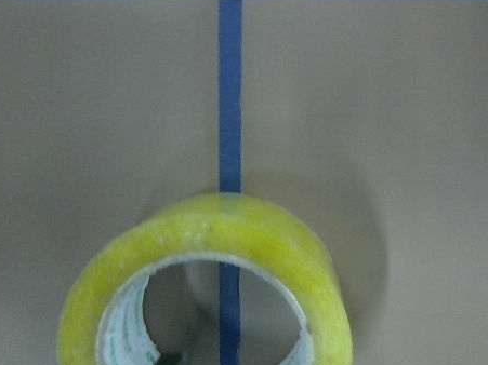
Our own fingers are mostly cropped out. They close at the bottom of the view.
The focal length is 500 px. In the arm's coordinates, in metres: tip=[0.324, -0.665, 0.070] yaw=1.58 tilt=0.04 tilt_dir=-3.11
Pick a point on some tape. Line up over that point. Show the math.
Tape: at (106, 350)
Going straight down, the gripper lands at: (332, 333)
Error right in the image ≈ -0.086 m
Error up in the image ≈ -0.006 m
Image right, in the arm's axes = (cos(yaw), sin(yaw)) = (cos(1.58), sin(1.58)) = (-0.009, 1.000)
Image up, in the arm's axes = (-sin(yaw), cos(yaw)) = (-1.000, -0.009)
Move = error right × image right + error up × image up = -0.086 × (-0.009, 1.000) + (-0.006) × (-1.000, -0.009) = (0.007, -0.086) m
Target = tip + move = (0.324, -0.665) + (0.007, -0.086) = (0.331, -0.751) m
Distance to move = √(0.007² + (-0.086)²) = 0.086 m
Lined up before the move (within 0.02 m)? 0.086 ≥ 0.02, so no
